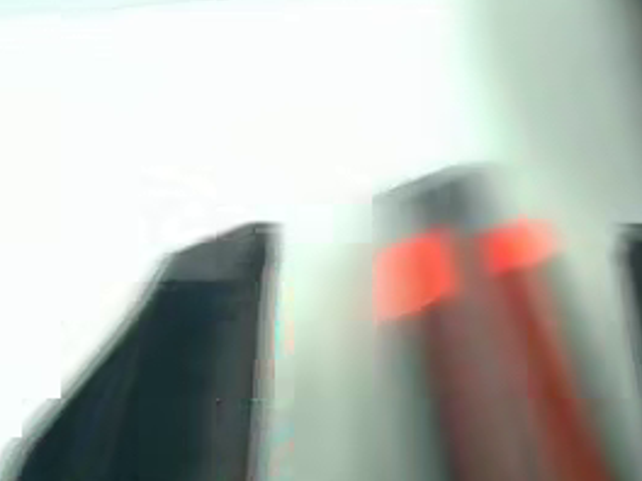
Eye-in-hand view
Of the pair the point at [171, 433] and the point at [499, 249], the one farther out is the point at [499, 249].
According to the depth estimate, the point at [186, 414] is 7 centimetres from the camera.
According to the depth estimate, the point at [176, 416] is 7 centimetres from the camera.
